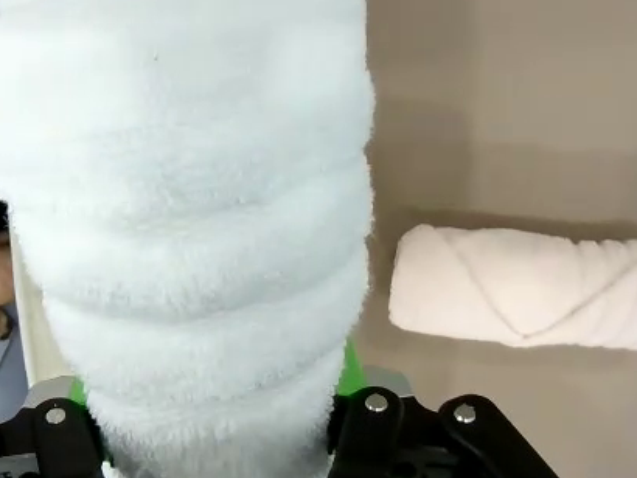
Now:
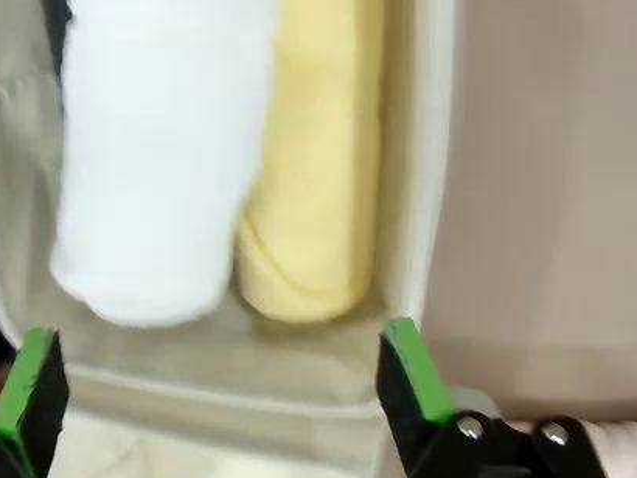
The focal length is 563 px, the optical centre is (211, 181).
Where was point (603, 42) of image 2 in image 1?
out of view
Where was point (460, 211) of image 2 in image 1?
[383, 6]
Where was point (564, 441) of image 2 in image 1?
on the gripper
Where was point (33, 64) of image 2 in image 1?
out of view
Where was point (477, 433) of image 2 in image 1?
on the gripper
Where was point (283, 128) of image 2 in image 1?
out of view
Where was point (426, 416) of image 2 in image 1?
on the gripper
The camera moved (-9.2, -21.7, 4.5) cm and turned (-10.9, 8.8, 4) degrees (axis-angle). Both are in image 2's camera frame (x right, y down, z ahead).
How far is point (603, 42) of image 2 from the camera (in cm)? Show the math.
Same point in image 1: out of view, so can't triangulate
Estimated depth ≈ 24.8 cm
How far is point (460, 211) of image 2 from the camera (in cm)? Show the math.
Same point in image 1: (383, 6)
Lens distortion: too large to triangulate
Estimated depth ≈ 30.9 cm
